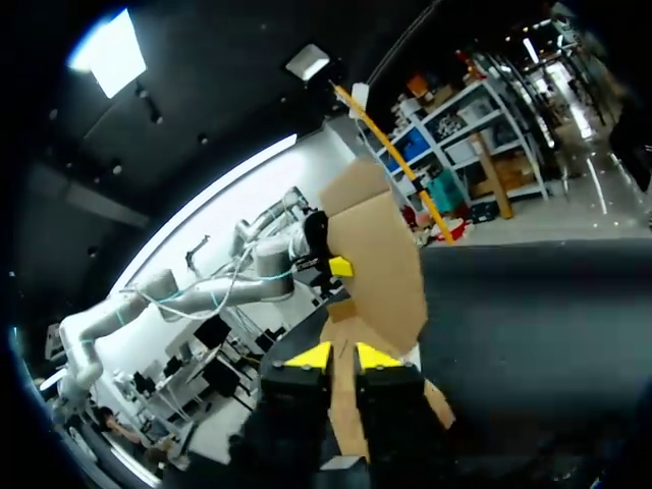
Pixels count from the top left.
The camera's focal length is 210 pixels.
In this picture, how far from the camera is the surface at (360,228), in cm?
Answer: Estimated at 24.4 cm.
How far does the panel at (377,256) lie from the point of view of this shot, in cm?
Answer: It's roughly 22.6 cm from the lens.
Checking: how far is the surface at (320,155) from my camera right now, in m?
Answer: 3.368 m.
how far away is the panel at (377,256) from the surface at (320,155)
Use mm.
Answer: About 3667 mm.
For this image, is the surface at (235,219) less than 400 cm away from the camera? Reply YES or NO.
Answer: YES
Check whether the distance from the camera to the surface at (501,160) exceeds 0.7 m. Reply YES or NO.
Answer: YES
